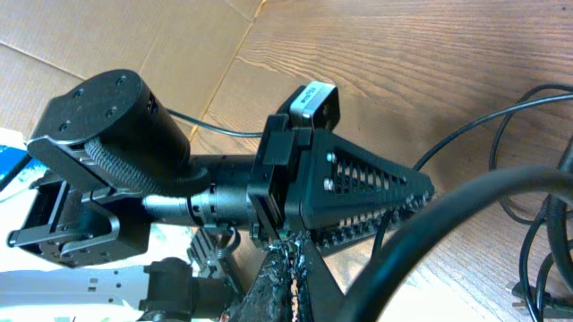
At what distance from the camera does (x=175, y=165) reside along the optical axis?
0.582 ft

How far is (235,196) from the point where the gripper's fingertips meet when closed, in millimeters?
91

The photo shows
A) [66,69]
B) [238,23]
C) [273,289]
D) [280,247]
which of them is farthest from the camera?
[238,23]

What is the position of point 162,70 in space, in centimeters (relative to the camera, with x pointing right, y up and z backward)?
(-34.5, 25.4, -82.1)

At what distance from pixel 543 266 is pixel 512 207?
0.053 metres

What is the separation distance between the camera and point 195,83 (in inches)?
34.67

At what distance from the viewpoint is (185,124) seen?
0.916 metres

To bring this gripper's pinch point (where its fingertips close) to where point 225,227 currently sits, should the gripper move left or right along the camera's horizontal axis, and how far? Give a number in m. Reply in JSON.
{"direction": "left", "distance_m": 0.037}

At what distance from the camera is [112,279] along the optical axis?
0.377 meters

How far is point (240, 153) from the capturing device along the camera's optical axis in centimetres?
67.2

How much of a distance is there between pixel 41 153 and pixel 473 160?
360 millimetres

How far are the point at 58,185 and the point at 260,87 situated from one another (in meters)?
0.547

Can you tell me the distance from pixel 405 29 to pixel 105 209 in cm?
45.1

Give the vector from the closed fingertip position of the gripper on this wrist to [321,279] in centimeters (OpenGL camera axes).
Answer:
(0.9, 0.7, 2.7)

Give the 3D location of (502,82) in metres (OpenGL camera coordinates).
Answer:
(0.236, 0.083, -0.310)

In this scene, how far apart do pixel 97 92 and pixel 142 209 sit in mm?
84

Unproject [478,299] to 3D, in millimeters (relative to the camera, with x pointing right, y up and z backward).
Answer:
(178, -128, -263)

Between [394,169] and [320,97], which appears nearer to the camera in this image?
[394,169]

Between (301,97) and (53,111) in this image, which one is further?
(301,97)

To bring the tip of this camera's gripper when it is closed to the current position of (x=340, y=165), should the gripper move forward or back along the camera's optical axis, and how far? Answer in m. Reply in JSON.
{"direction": "forward", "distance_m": 0.079}

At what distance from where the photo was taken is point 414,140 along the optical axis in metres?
0.364

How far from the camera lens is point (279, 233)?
0.545 ft

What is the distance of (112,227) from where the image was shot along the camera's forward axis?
0.631 feet

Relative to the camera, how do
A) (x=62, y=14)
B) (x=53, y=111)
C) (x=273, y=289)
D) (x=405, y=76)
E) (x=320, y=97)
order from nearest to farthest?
(x=273, y=289) < (x=53, y=111) < (x=320, y=97) < (x=405, y=76) < (x=62, y=14)

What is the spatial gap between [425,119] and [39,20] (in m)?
0.831

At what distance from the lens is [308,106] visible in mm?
206

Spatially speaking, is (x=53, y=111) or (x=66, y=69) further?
(x=66, y=69)
